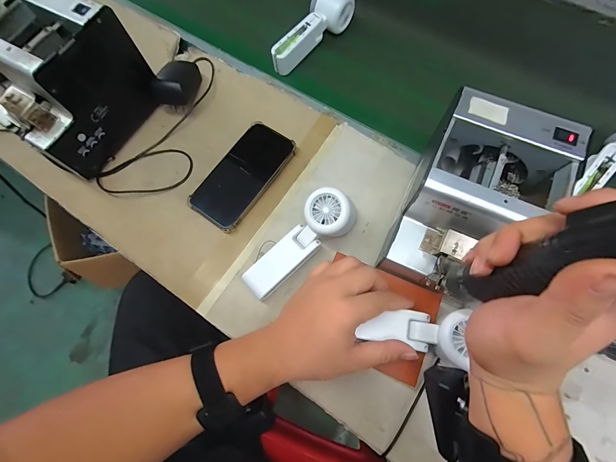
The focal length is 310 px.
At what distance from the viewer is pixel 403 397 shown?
0.353m

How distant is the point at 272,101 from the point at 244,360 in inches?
14.62

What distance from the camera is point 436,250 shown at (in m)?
0.318

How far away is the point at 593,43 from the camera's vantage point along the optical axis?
57.7 centimetres

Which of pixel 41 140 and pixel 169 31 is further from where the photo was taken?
pixel 169 31

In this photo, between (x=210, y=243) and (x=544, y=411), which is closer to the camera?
(x=544, y=411)

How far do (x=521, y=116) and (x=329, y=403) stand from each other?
355 mm

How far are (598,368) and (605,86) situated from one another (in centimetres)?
55.0

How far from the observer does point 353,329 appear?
0.290 metres

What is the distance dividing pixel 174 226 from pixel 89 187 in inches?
5.95

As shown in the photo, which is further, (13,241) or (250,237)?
(13,241)

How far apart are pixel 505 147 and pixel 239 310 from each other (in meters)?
0.344

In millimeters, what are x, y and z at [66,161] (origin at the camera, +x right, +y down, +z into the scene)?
(-318, -91, 412)

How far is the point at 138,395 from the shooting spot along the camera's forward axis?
27.2 cm

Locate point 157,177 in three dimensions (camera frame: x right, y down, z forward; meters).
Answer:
(-0.224, -0.080, 0.465)

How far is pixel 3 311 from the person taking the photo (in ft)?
4.705

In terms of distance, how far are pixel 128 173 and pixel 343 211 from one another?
0.337 meters

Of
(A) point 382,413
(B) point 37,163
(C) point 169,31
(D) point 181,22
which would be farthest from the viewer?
(D) point 181,22

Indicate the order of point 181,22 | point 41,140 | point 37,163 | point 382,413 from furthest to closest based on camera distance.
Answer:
point 181,22 → point 37,163 → point 41,140 → point 382,413

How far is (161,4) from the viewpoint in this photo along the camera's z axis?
0.747 meters

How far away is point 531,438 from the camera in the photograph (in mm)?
187

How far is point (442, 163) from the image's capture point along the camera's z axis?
38.4 centimetres

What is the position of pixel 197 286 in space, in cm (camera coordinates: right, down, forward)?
(-14.3, 7.2, 40.3)
